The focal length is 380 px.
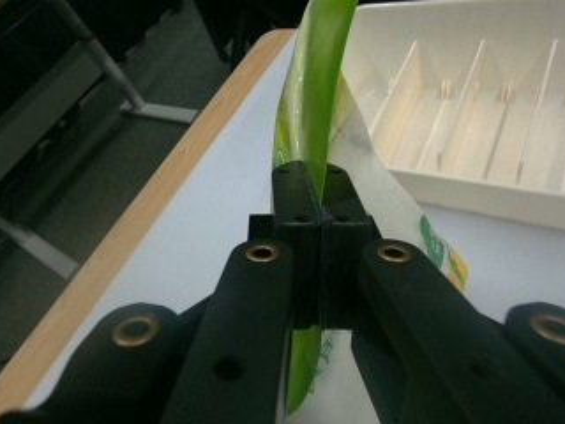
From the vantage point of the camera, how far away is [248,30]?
1462 mm

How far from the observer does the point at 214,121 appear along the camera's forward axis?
19.69 inches

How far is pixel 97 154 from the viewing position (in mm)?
1770

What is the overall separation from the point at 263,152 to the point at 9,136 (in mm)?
1477

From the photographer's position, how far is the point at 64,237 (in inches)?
59.21

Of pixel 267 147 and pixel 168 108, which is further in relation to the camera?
pixel 168 108

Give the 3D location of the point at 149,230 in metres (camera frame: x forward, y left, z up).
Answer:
(0.402, 0.140, -0.020)

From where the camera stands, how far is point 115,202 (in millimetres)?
1524

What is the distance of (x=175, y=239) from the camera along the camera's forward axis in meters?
0.381

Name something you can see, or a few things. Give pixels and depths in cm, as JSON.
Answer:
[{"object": "tray", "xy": [518, 106], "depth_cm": 33.0}]

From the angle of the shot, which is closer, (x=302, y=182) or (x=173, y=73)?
(x=302, y=182)

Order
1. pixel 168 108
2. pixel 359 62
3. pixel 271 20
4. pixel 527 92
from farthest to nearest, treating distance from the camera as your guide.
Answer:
pixel 168 108
pixel 271 20
pixel 359 62
pixel 527 92

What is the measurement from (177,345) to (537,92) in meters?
0.361

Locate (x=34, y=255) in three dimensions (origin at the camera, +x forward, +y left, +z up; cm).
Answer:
(147.8, 96.2, -16.8)

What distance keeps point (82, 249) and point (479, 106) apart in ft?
4.739

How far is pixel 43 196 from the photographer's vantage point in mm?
1712

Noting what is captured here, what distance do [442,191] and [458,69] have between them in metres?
0.132

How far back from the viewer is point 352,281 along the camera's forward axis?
0.088m
